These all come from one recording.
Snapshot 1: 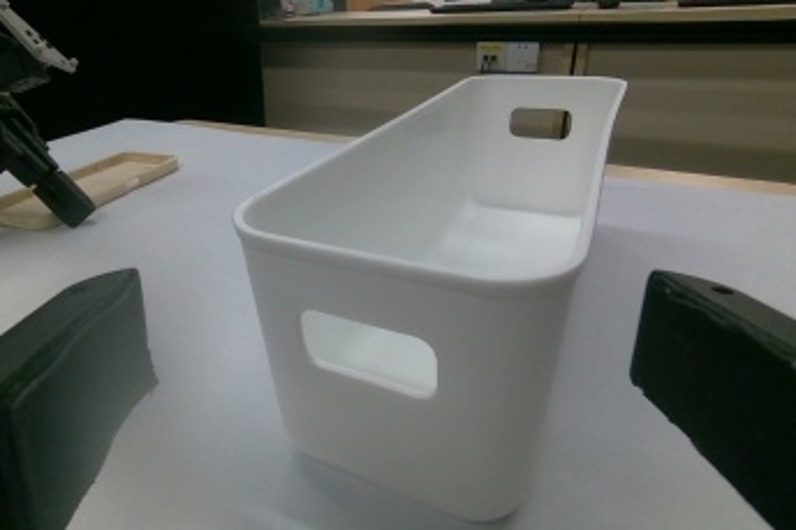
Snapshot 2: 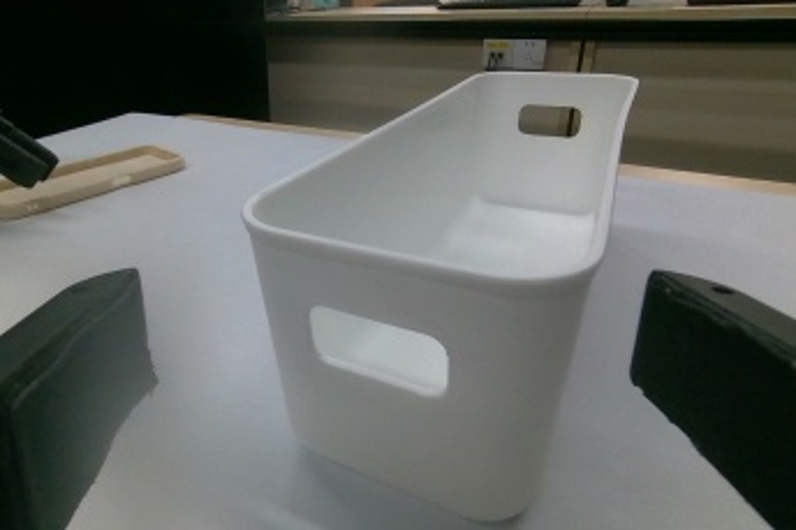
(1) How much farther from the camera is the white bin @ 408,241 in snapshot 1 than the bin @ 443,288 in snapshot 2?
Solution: 0.169 meters
